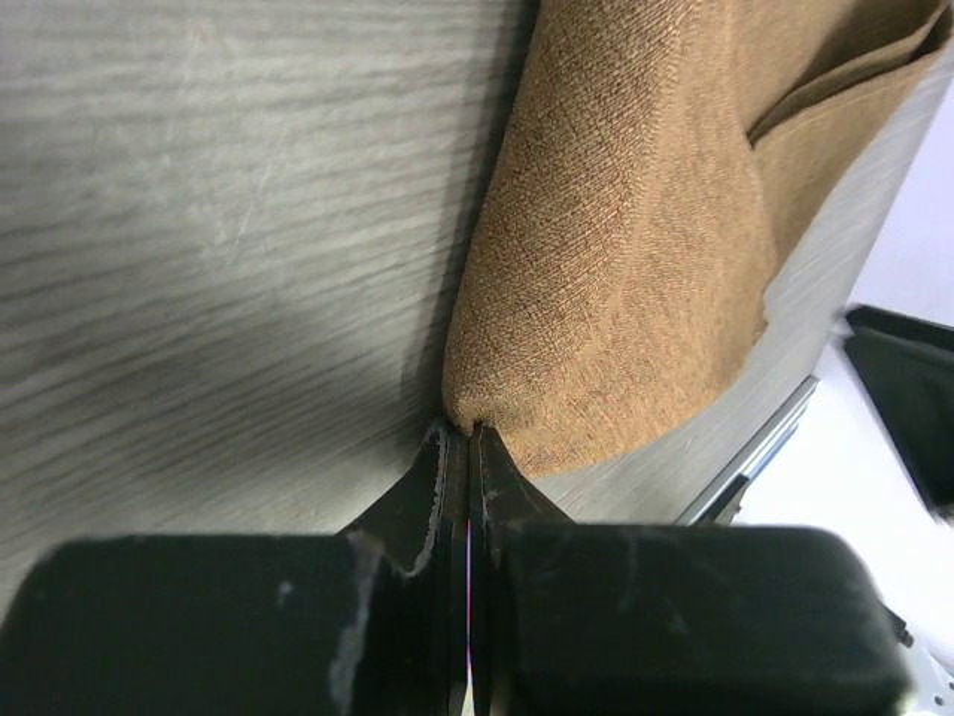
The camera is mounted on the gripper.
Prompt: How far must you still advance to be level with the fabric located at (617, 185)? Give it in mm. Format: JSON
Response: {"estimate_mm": 33}

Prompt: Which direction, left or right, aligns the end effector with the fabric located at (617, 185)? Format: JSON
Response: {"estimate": "right"}

